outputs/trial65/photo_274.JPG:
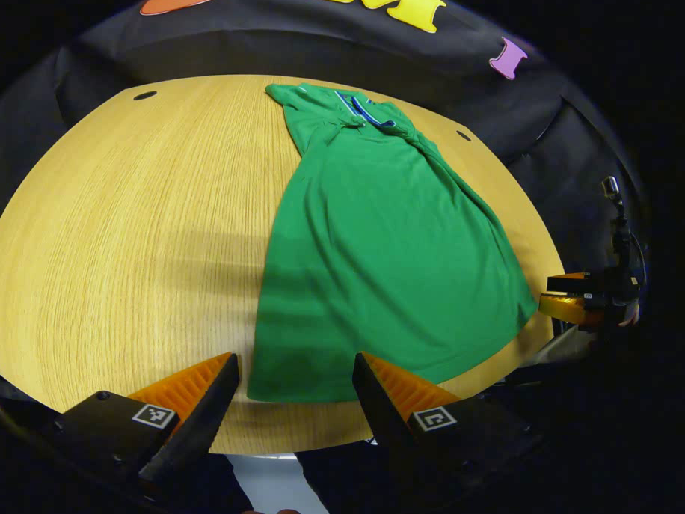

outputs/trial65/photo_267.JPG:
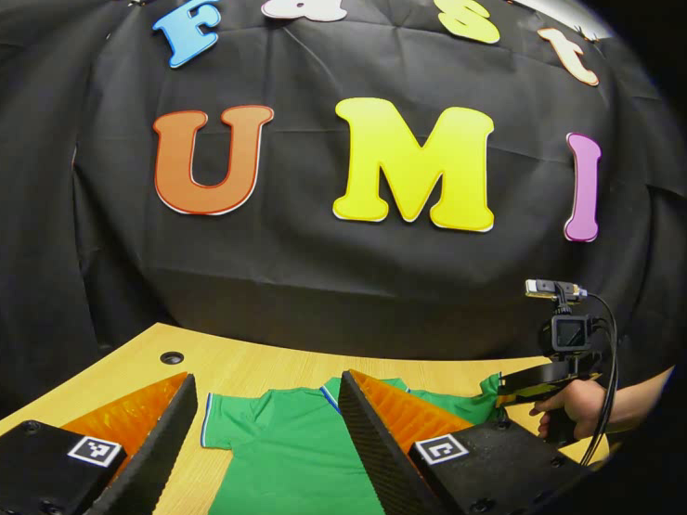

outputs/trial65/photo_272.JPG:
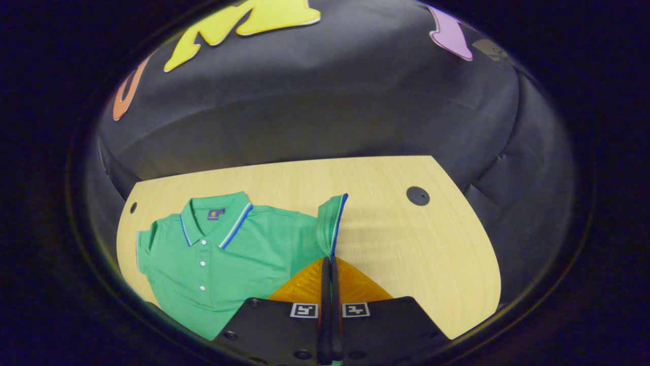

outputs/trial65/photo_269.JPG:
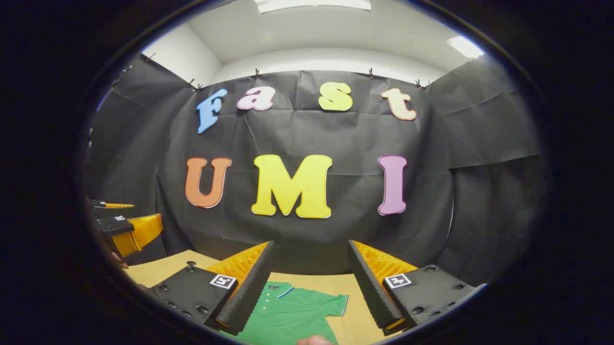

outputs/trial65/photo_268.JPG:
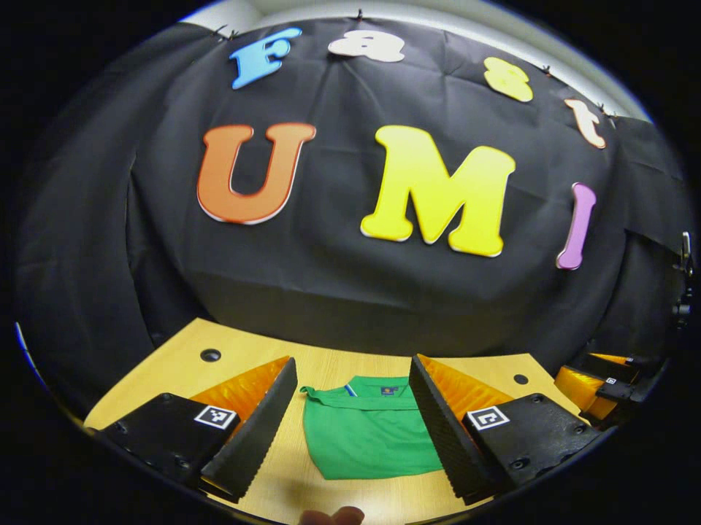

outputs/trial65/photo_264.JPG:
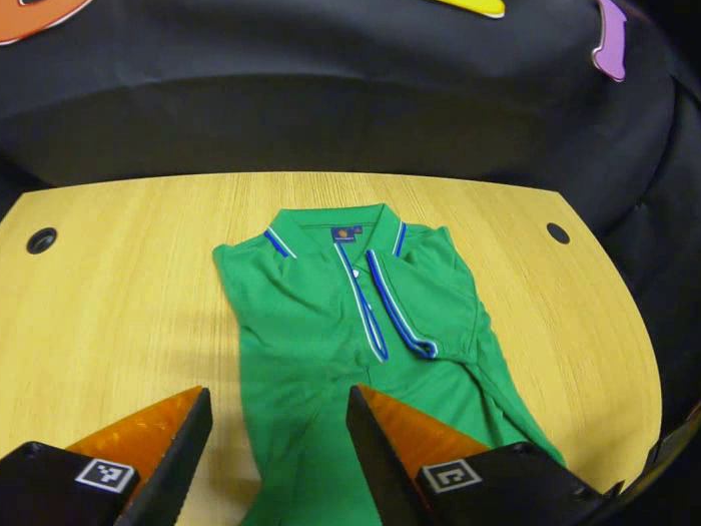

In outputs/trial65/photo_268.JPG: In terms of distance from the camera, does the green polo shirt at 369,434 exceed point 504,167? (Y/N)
N.
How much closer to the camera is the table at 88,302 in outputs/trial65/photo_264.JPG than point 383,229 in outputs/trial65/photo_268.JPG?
23.7 centimetres.
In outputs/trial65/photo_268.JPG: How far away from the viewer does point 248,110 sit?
43.3 centimetres.
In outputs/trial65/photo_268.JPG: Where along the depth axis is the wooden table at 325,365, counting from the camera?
51.6 centimetres.
